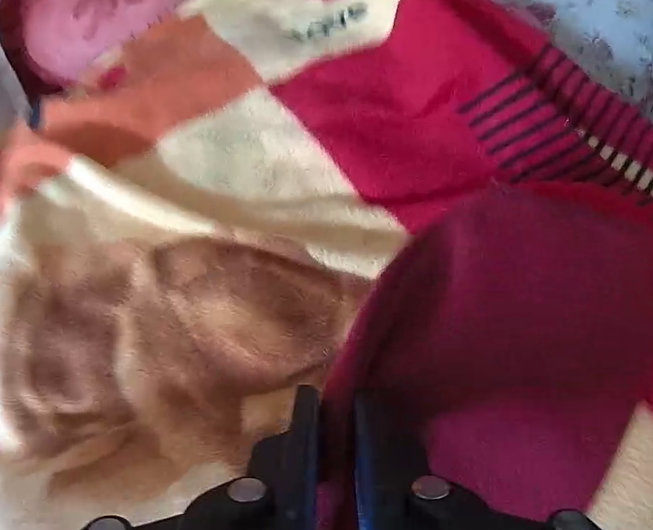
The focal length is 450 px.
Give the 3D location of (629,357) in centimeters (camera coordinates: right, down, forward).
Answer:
(9.0, 2.6, 11.0)

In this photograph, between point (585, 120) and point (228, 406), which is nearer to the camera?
point (228, 406)

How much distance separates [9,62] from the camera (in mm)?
495

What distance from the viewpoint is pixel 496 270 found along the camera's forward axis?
0.430 ft

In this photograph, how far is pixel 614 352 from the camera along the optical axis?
112mm

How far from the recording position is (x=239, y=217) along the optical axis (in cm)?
21.4

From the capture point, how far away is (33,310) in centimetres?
20.6

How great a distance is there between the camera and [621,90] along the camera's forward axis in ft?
0.824

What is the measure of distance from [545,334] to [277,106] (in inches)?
7.36

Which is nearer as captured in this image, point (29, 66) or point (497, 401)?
point (497, 401)

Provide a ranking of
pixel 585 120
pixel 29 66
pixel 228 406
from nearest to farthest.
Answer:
pixel 228 406 → pixel 585 120 → pixel 29 66

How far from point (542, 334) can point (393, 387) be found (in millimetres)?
46

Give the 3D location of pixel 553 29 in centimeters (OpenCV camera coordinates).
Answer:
(16.5, -17.4, 26.8)

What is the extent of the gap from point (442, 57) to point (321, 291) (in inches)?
5.53

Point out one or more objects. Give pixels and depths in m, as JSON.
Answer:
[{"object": "maroon sleeve", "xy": [506, 308], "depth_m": 0.125}, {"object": "blanket", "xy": [100, 294], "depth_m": 0.209}]

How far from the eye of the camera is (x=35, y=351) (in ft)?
0.641

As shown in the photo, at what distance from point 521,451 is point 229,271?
0.142 m

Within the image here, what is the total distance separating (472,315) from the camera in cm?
12.7
